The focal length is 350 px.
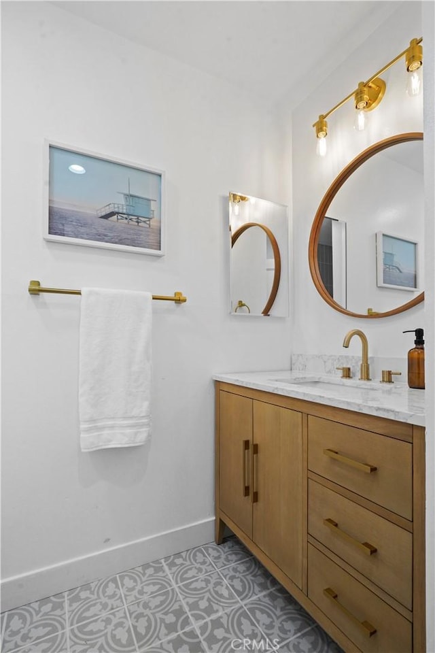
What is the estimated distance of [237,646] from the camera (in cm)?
112

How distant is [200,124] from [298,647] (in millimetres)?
2197

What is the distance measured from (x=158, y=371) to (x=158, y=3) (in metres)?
1.57

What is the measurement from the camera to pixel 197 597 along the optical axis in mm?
1328

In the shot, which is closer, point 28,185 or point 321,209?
point 28,185

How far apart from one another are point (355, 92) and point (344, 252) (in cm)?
69

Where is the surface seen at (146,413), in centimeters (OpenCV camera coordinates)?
(-30, 37, 147)

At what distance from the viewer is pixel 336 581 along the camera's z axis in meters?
1.01

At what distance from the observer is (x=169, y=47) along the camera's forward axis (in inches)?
65.0

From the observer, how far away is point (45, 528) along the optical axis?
53.7 inches

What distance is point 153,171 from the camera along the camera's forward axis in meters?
1.61

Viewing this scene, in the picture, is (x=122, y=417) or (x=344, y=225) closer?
(x=122, y=417)

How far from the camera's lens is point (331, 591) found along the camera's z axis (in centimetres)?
102

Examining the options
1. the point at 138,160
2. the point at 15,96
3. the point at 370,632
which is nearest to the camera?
the point at 370,632

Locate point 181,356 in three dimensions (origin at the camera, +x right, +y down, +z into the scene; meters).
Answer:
(-0.17, 0.14, 1.69)

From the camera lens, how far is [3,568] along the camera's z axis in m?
1.29

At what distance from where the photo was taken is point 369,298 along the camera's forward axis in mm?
1561

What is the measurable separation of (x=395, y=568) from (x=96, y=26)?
88.5 inches

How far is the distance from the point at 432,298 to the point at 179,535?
153 cm

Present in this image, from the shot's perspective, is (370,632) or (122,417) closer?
(370,632)

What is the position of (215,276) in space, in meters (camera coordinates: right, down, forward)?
(-0.01, -0.26, 1.79)

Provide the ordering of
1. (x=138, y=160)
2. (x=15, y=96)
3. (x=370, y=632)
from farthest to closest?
(x=138, y=160), (x=15, y=96), (x=370, y=632)

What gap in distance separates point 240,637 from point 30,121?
6.69ft
